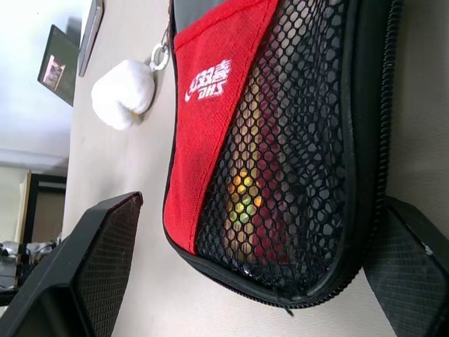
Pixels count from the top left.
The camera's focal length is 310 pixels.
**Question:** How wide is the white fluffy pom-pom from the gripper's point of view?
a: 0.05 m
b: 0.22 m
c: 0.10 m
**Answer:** a: 0.05 m

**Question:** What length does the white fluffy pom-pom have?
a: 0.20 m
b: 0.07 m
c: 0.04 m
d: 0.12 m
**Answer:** b: 0.07 m

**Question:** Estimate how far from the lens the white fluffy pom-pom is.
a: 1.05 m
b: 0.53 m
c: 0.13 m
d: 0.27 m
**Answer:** d: 0.27 m

